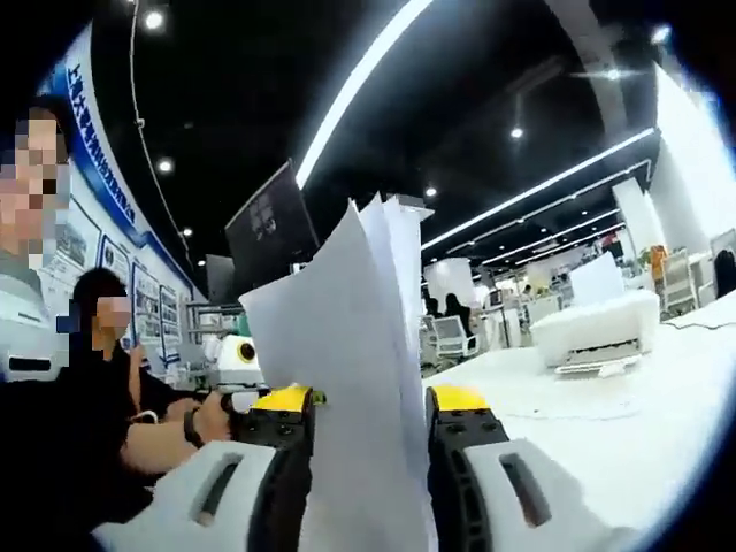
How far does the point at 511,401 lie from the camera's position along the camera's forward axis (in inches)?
16.33

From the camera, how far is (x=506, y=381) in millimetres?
552

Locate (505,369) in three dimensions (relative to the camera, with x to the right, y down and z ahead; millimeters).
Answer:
(443, 292, 657)

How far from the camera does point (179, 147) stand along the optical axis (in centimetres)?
163.9

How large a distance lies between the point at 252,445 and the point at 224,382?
0.220 meters

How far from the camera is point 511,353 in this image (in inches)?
32.38

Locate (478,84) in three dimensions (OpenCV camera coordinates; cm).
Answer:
(111.8, -198.2, 166.7)

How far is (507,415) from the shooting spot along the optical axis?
0.361 m

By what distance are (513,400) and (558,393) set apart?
107 millimetres

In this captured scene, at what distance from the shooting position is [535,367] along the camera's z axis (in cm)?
55.8

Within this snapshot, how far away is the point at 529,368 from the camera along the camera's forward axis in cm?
57.0

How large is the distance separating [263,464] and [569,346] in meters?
0.692

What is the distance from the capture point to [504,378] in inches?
22.81

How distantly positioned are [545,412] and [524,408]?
56 millimetres

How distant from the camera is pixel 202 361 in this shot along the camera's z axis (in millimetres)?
223

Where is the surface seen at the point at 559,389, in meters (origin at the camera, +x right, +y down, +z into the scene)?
(0.407, 0.235, 0.357)
